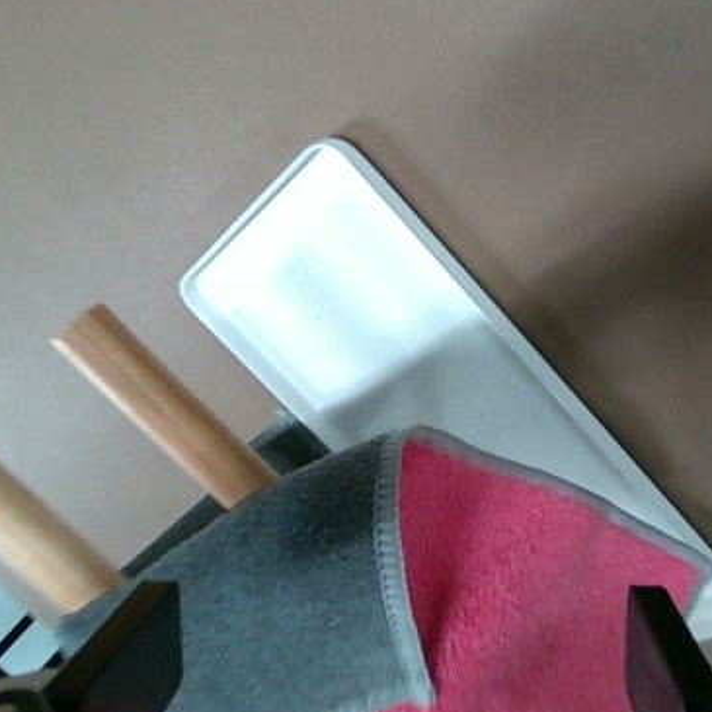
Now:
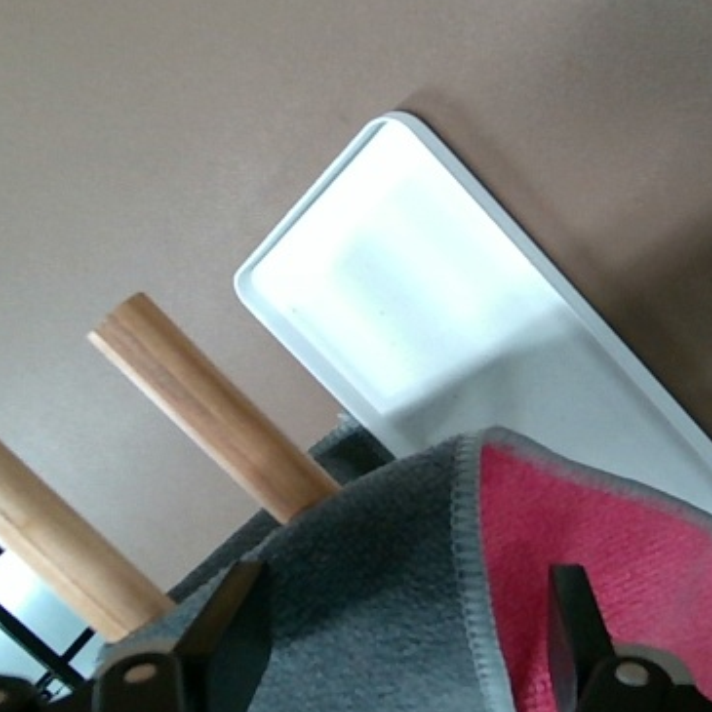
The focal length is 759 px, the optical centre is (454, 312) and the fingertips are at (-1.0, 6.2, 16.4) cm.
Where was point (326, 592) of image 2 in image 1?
[259, 572]
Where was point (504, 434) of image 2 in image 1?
[425, 431]
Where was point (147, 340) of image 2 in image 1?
[106, 346]
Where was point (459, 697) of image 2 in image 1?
[377, 658]
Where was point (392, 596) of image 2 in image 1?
[320, 575]
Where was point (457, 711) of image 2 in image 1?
[376, 669]
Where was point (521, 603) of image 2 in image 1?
[435, 575]
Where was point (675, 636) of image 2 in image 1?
[571, 604]
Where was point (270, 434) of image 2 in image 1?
[215, 428]
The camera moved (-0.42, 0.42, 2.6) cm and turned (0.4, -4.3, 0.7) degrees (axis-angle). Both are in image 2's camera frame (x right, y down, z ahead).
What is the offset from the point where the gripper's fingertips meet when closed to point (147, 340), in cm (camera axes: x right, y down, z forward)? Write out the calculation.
Same point in image 1: (106, 346)
Lens distortion: small
Without the rotation = (106, 346) rotated by (-0.4, 4.3, -0.7) degrees = (173, 354)
Shift in x = 173 − 147 = 26 px
Pixels from centre = 173 − 454 = -281 px
Depth = (focal length × move right − pixels from centre × move ahead) ÷ shift = (759 × (-0.42) − (-281) × 2.6) ÷ 26 = (-318.78 − (-730.6)) ÷ 26 = 411.82 ÷ 26 = 15.8 cm
Right of the camera = (x − centre x) × depth ÷ focal length = (147 − 454) × 15.8 ÷ 759 = -6.4 cm
Down from the camera = (y − centre y) × depth ÷ focal length = (340 − 312) × 15.8 ÷ 759 = 0.6 cm
Offset = (right, down, depth) − fingertips = (-6.4, 0.6, 15.8) − (-1.0, 6.2, 16.4) = (-5.4, -5.6, -0.6) cm
Between the fingers? no
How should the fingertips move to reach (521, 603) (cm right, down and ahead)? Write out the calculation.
Same point in image 1: (435, 575)
Lens distortion: small
Without the rotation = (435, 575) rotated by (-0.4, 4.3, -0.7) degrees = (495, 581)
Shift in x = 495 − 521 = -26 px
Pixels from centre = 495 − 454 = 41 px
Depth = (focal length × move right − pixels from centre × move ahead) ÷ shift = (759 × (-0.42) − 41 × 2.6) ÷ (-26) = (-318.78 − 106.6) ÷ (-26) = -425.38 ÷ (-26) = 16.4 cm
Right of the camera = (x − centre x) × depth ÷ focal length = (521 − 454) × 16.4 ÷ 759 = 1.4 cm
Down from the camera = (y − centre y) × depth ÷ focal length = (603 − 312) × 16.4 ÷ 759 = 6.3 cm
Offset = (right, down, depth) − fingertips = (1.4, 6.3, 16.4) − (-1.0, 6.2, 16.4) = (2.4, 0.1, 0.0) cm
Between the fingers? maybe
